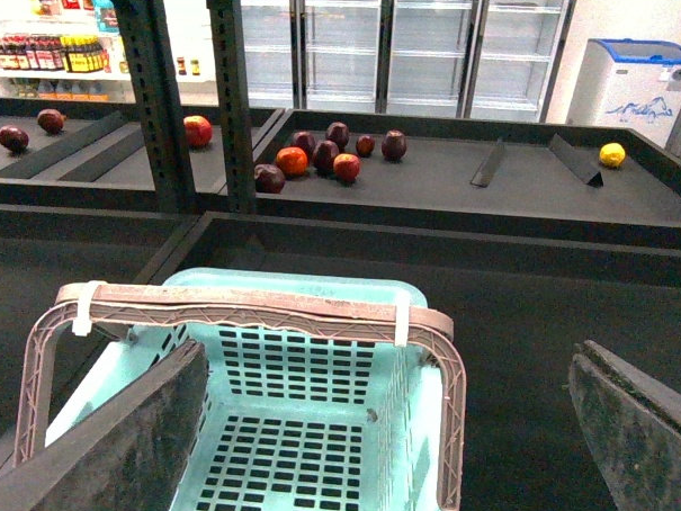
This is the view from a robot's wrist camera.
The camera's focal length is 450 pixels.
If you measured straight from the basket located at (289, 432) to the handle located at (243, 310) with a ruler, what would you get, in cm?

The distance is about 32 cm.

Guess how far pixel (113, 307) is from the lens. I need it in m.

Pixel (113, 307) sits about 0.29 m away.

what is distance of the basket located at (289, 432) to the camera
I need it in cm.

55 cm.

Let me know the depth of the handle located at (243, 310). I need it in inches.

I'd say 11 in.

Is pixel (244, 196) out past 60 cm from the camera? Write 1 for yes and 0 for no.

1

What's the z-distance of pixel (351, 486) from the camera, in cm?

Depth: 49 cm.

